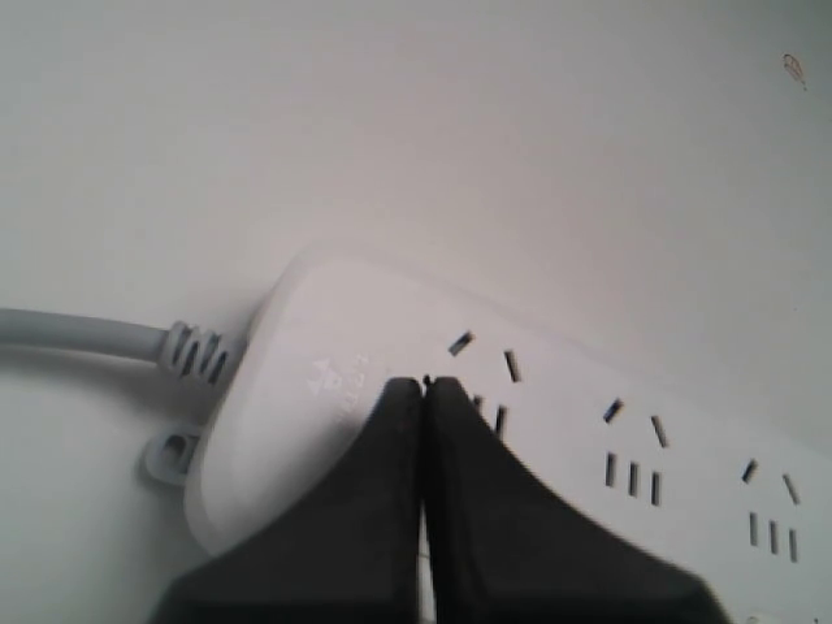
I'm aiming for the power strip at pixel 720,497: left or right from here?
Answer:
Looks like right.
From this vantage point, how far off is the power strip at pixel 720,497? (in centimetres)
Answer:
The power strip at pixel 720,497 sits about 16.7 centimetres away.
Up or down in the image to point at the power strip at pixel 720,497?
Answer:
Move the hand down.
